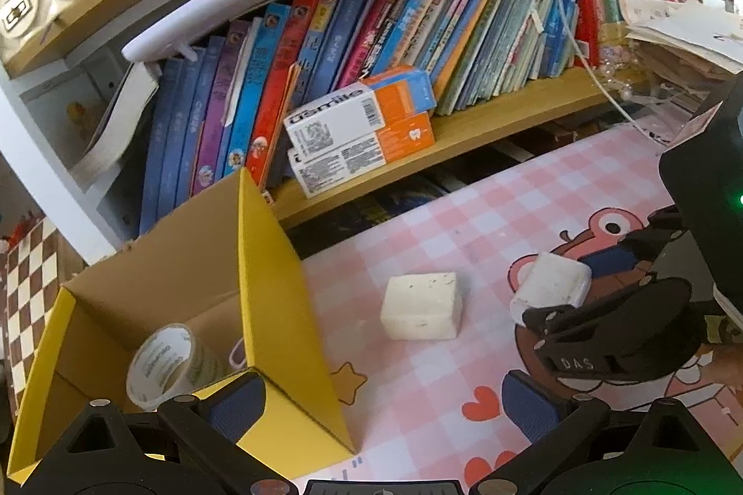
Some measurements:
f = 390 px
With the origin at the tape roll located at [171, 364] and x increasing to the right in the image, is the white foam block located at [423, 306]'s x coordinate negative or positive?
Answer: positive
Reading this image like a line of English text, which would you reach first, the tape roll located at [171, 364] or the white foam block located at [423, 306]?
Answer: the tape roll
